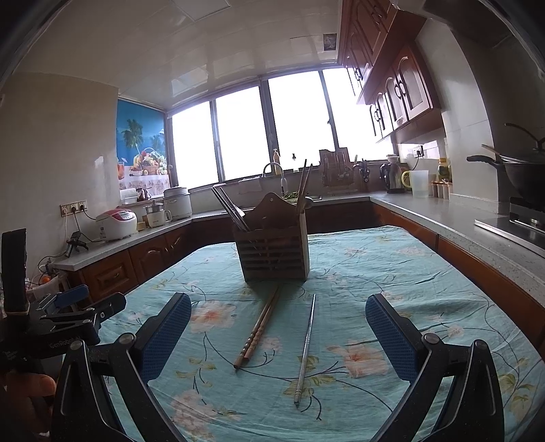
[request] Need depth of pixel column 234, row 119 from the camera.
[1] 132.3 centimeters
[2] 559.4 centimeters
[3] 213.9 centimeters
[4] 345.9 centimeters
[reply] 3
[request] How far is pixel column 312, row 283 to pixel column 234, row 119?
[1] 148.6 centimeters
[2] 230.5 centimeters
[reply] 2
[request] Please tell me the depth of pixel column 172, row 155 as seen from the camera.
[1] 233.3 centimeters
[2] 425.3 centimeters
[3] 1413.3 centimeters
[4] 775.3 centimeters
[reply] 1
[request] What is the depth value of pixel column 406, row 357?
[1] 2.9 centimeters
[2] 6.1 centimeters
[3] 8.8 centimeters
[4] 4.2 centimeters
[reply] 2
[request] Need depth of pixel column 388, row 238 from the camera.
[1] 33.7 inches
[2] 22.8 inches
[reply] 2
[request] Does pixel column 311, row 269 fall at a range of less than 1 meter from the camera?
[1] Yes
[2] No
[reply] 1
